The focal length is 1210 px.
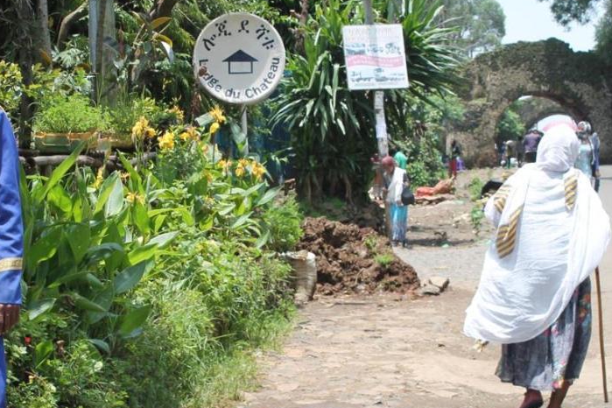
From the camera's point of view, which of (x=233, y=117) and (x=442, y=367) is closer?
(x=442, y=367)

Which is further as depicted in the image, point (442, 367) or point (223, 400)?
point (442, 367)

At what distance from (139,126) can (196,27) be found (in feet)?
18.5

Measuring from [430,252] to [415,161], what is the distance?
44.8ft

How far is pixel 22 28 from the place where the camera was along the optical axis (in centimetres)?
1261

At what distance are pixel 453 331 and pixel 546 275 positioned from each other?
3404 millimetres

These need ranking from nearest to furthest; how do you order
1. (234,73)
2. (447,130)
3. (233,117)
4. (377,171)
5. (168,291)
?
1. (168,291)
2. (234,73)
3. (233,117)
4. (377,171)
5. (447,130)

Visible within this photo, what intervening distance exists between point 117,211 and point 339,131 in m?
11.2

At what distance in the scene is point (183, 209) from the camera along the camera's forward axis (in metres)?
9.61

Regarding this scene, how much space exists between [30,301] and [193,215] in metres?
4.73

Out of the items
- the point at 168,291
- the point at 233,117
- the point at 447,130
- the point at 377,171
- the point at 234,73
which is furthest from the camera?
the point at 447,130

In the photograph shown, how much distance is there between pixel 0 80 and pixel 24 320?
5.30 meters

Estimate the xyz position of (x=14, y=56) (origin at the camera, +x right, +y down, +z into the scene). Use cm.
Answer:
(-314, -159, 1292)

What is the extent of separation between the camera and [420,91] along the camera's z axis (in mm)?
19314

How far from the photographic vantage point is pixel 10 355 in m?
5.23

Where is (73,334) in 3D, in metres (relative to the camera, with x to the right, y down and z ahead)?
(-1.12, 0.63, 5.77)

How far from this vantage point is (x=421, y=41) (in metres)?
19.2

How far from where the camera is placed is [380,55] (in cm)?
1701

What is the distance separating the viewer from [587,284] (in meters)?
7.46

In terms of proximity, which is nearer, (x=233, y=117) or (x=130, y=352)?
(x=130, y=352)

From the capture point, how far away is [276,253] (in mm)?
11755

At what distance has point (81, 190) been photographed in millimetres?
6974

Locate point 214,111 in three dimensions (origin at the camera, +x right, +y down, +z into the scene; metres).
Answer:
(-0.90, -0.91, 11.90)
